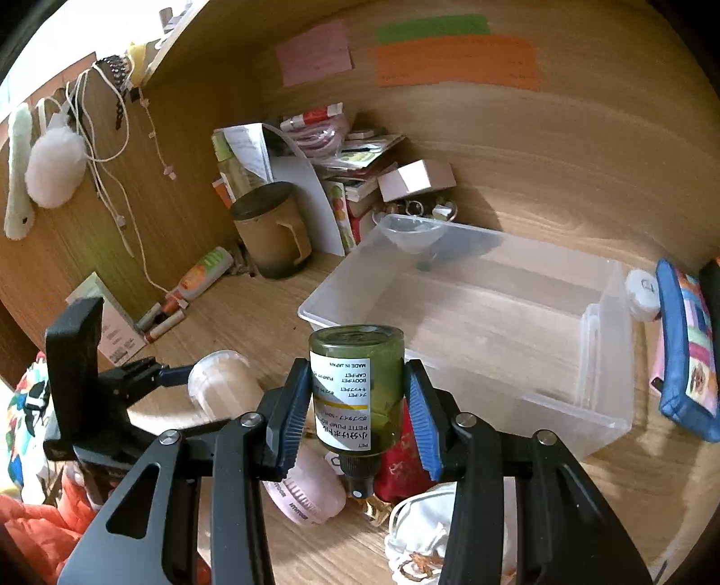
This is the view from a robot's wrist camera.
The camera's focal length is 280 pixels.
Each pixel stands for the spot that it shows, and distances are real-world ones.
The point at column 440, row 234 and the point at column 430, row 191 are 0.083 m apart.
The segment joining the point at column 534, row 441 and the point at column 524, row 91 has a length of 0.322 m.
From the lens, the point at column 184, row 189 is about 0.376 m away.
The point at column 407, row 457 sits 0.161 m from the camera.
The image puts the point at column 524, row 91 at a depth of 0.192 m.
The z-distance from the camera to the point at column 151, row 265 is 0.373 m.
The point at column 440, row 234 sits 0.282 m from the camera.
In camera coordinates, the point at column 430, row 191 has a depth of 0.329 m.
